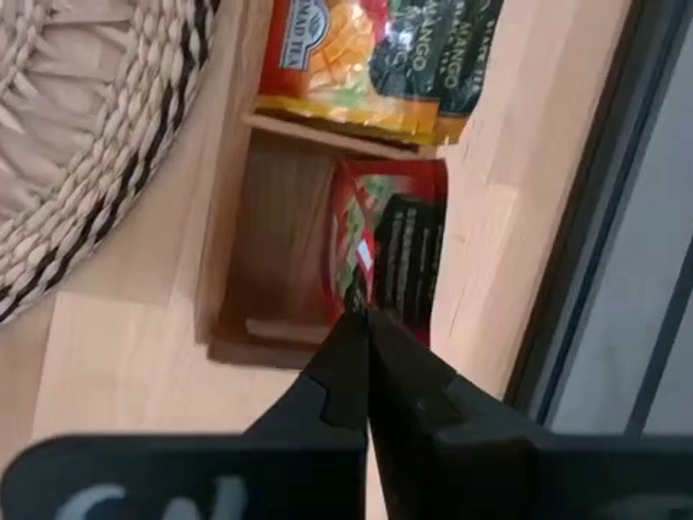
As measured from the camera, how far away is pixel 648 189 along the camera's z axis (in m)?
0.28

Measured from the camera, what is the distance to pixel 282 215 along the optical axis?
205 mm

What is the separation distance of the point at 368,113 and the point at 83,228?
12.5 centimetres

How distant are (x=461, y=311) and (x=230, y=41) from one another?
0.17m

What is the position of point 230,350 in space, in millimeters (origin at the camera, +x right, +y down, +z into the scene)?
(-41, 32, 162)

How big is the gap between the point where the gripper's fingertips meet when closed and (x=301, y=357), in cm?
6.1

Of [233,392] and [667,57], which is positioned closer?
[233,392]

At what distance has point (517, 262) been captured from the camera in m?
0.26

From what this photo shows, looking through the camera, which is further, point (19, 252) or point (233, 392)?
point (233, 392)

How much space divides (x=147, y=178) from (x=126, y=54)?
4.9cm

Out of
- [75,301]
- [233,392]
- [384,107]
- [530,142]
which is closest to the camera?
[384,107]

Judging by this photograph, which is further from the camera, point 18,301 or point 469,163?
point 469,163

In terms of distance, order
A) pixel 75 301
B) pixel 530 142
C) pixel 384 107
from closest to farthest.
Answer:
1. pixel 384 107
2. pixel 75 301
3. pixel 530 142

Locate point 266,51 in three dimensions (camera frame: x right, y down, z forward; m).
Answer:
(-0.030, -0.079, 0.173)

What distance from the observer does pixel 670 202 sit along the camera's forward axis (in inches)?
11.58

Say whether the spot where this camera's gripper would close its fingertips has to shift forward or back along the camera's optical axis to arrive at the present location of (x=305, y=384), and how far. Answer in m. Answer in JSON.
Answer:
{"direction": "back", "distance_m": 0.041}

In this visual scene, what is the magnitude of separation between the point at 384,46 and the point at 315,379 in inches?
5.38

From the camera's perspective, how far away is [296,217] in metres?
0.21

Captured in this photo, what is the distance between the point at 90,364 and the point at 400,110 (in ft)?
0.55

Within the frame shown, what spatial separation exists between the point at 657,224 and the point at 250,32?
264 mm

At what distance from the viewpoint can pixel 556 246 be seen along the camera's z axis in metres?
0.27

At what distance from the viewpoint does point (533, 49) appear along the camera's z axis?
241 millimetres

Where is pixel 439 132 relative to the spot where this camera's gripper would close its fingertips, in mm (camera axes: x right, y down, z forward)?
(32, -64, 61)

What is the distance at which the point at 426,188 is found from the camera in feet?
0.46

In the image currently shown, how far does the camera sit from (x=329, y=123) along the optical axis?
175 mm

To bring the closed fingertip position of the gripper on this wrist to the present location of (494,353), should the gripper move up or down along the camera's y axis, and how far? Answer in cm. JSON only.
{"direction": "down", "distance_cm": 3.4}

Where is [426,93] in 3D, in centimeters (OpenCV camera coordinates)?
(2.8, -5.9, 16.9)
